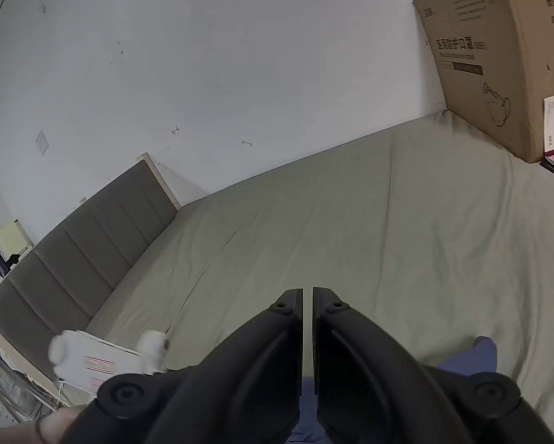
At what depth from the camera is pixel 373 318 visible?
1.188 feet

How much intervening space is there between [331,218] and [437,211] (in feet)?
0.87

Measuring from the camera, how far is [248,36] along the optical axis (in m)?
0.87

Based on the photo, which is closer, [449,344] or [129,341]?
[449,344]

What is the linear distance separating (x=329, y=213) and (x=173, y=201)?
108.7 centimetres

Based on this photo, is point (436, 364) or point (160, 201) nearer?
point (436, 364)

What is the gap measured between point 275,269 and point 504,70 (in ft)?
2.42

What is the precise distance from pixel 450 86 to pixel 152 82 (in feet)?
4.51

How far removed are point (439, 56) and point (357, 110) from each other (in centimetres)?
42.3

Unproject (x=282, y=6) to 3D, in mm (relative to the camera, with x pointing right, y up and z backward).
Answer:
(-4, 857, -766)

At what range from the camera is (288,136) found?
110.3 cm

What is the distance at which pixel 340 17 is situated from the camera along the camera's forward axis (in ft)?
2.46

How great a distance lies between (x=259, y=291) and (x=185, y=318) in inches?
8.19

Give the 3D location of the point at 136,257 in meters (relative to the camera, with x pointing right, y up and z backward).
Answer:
(-0.673, -0.185, -1.107)

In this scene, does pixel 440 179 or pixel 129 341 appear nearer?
pixel 440 179

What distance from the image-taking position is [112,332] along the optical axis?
0.67m

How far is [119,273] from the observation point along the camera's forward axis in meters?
1.00

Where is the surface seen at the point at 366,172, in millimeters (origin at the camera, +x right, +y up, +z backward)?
(278, 150, -742)

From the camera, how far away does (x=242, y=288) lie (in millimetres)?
577

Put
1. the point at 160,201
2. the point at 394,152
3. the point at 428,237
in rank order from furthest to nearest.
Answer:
1. the point at 160,201
2. the point at 394,152
3. the point at 428,237

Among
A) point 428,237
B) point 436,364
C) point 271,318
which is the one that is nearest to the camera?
point 271,318

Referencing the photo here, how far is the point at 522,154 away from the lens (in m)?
0.41

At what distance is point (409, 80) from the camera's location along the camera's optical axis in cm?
83.6
